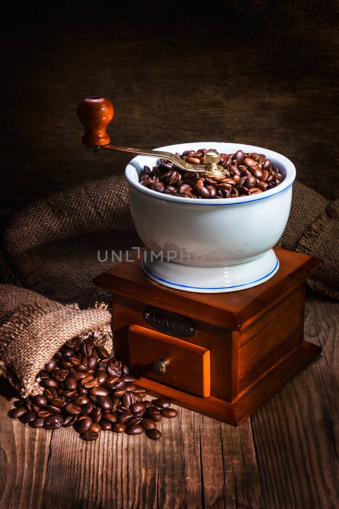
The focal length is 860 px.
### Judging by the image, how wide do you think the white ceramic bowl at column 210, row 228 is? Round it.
around 10 centimeters

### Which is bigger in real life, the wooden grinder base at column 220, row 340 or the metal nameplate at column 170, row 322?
the wooden grinder base

